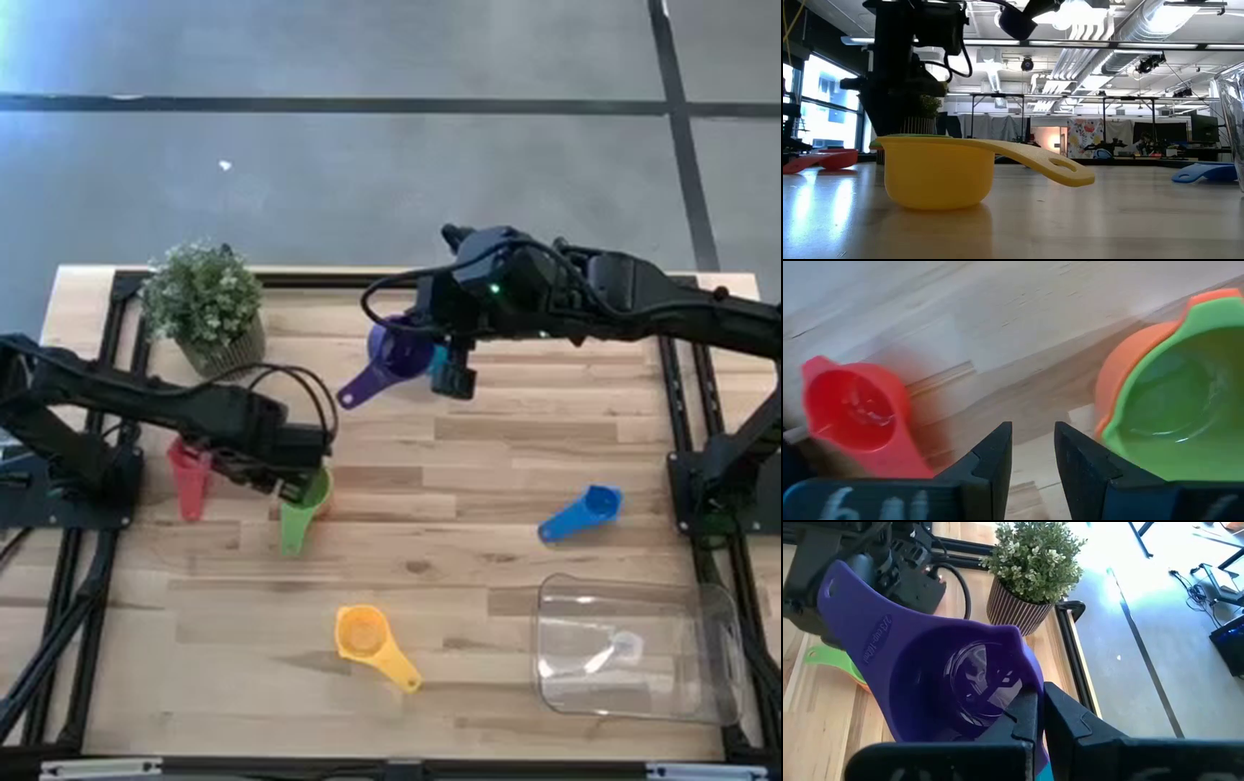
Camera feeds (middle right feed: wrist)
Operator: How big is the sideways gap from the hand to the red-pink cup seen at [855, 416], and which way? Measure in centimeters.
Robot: That's 12.3 cm to the left.
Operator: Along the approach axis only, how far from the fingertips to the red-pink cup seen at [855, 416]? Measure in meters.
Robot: Approx. 0.050 m.
